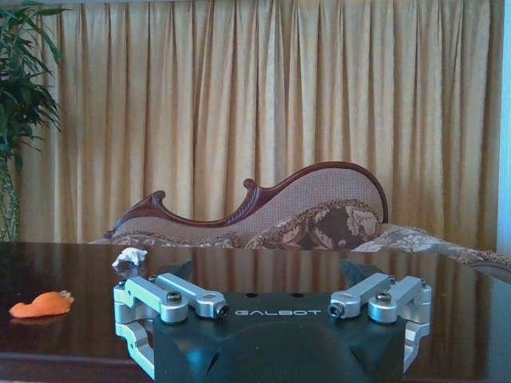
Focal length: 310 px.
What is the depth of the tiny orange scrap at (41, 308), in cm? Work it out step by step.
Physical span ≈ 2.6 cm
Endpoints: (39, 294), (43, 316)
Apparent span = √((43 − 39)² + (316 − 294)²) = 22 px
Depth = focal length × physical span / apparent span = 310 × 2.6 / 22 = 36.6 cm
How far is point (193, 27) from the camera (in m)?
2.397
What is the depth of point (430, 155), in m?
2.324
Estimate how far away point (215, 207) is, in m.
2.441
